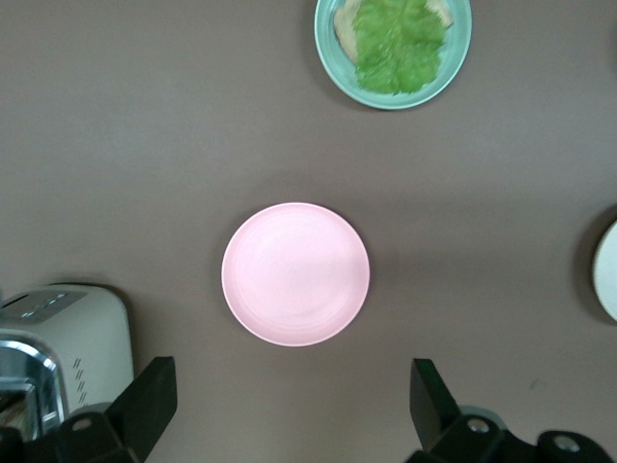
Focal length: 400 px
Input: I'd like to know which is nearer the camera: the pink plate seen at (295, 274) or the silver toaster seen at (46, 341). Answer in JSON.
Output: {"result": "silver toaster"}
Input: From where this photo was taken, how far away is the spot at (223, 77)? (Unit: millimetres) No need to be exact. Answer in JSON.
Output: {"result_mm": 517}
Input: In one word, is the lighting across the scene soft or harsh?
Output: Soft
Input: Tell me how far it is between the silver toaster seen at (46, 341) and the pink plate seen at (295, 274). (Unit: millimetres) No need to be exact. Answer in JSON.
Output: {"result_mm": 294}
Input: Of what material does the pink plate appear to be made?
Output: The pink plate appears to be made of plastic.
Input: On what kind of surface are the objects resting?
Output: The objects are resting on a plain, smooth grey surface.
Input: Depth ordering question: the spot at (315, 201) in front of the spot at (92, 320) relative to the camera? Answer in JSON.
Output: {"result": false}
